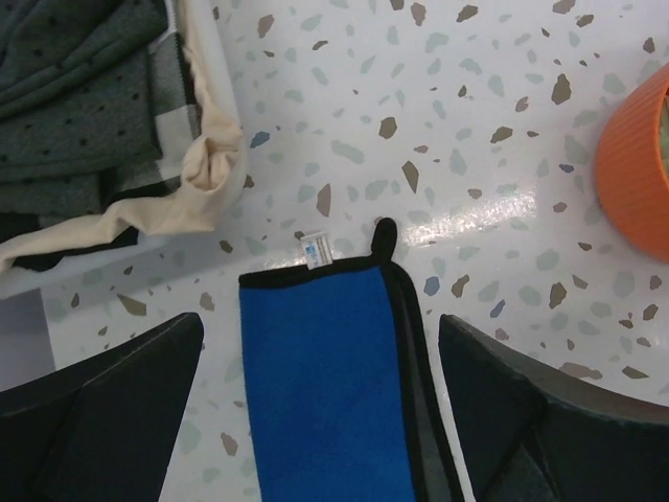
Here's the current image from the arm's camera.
Guess how far the point at 232,156 is from the lens. I need it in centimetres. Digits only.
Answer:
22.5
Can you tell how far the flat blue pouch near 324,397 is from the camera, in centimetres? Digits only.
Answer:
32.2
Can you tell how much farther the camera is from the point at 400,40 than from the point at 482,340, in centimetres? Digits only.
Answer:
22.9
Tell me if the point at 225,181 is nearer to the camera than 51 cm. (yes/no)
Answer:
yes
Say which is nearer to the lens: the point at 176,373 or the point at 1,355.
Answer:
point at 176,373
is the point at 208,301 closer than 19 cm to the camera
(yes/no)
Answer:
no
Taking depth into account, what's the distance between the flat blue pouch near 324,397 and the point at 232,156, in centimetres? Digits only.
Answer:
19.9
